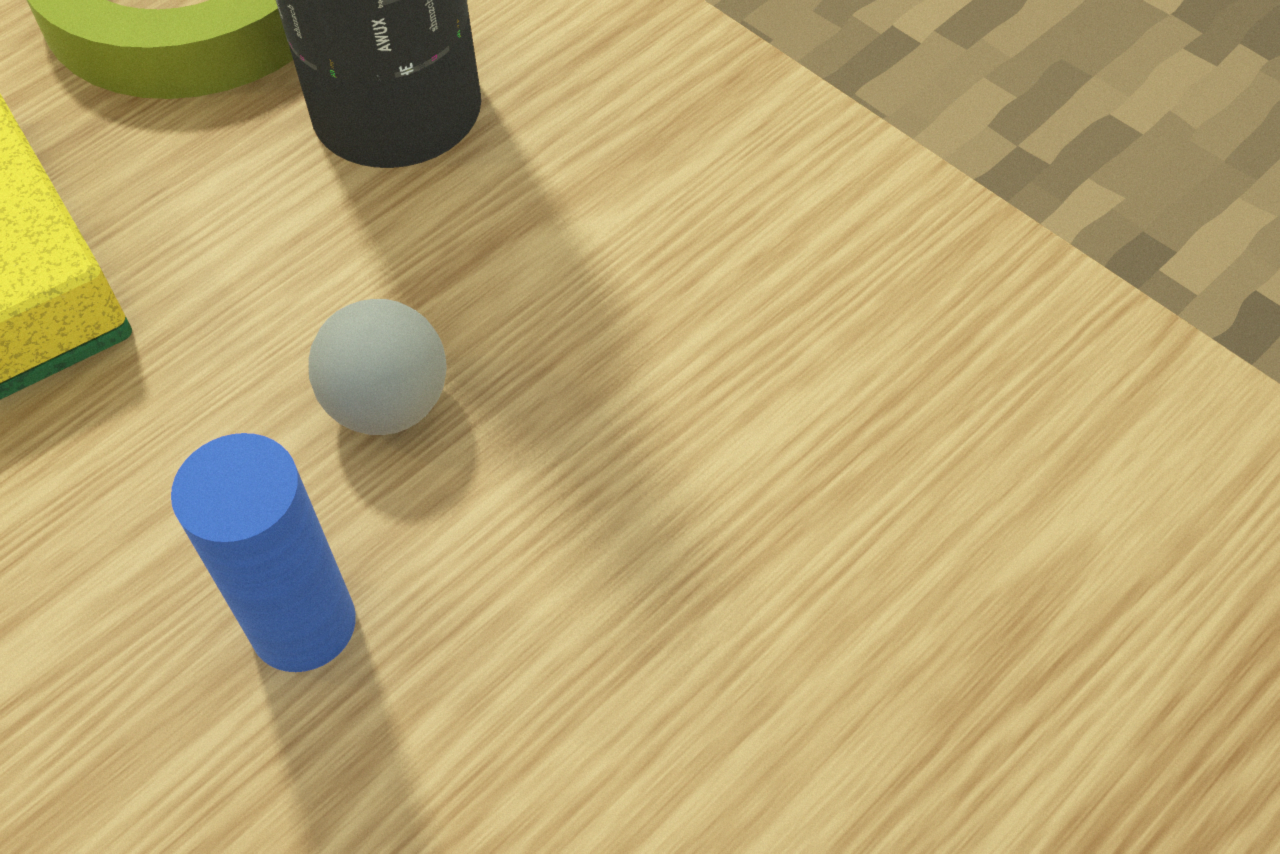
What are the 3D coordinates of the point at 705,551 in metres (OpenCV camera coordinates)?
(0.019, 0.035, 0.415)

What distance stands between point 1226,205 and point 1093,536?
1.311 meters

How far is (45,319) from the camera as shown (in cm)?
43.3

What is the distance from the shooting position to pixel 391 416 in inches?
16.33

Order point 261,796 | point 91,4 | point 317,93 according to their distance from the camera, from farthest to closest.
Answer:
point 91,4 > point 317,93 > point 261,796

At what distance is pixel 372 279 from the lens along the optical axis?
470 millimetres

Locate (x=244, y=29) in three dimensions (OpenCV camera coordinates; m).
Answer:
(-0.136, -0.137, 0.501)

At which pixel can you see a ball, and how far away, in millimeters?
(377, 366), 408 millimeters

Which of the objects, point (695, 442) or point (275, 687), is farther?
point (695, 442)

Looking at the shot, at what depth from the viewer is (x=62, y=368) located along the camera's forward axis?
0.451m

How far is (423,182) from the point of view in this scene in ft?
1.615

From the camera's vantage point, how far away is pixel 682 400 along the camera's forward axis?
0.443 m

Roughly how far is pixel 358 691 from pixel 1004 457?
197 mm

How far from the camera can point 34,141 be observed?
0.506m

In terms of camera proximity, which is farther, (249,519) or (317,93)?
(317,93)

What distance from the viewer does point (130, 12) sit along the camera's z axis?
0.505 m

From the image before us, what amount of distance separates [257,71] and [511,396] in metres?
0.168

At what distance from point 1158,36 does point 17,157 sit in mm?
1561
